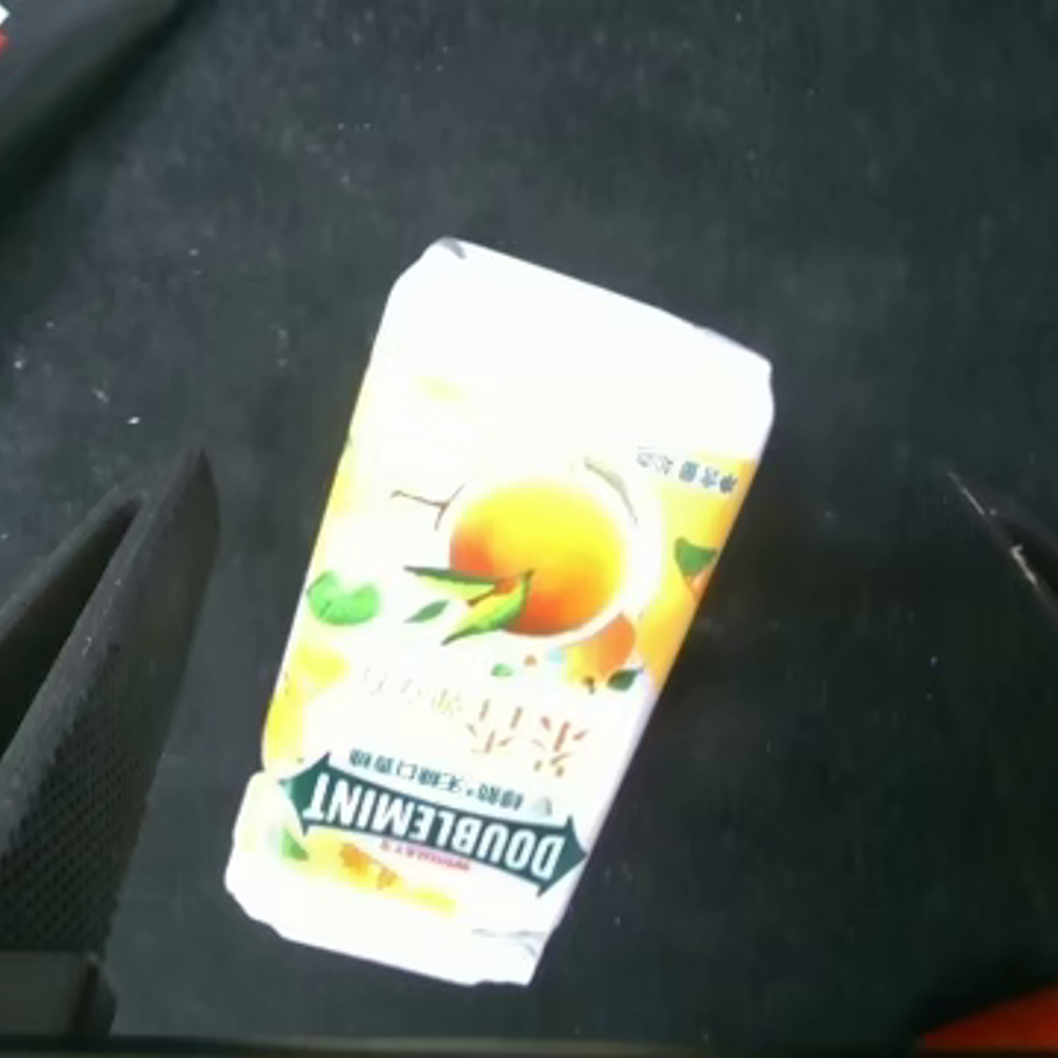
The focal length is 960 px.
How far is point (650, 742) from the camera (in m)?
0.150
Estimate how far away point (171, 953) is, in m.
0.165
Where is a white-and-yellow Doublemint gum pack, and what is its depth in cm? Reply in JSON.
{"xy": [512, 689], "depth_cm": 10.4}
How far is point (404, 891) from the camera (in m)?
0.112
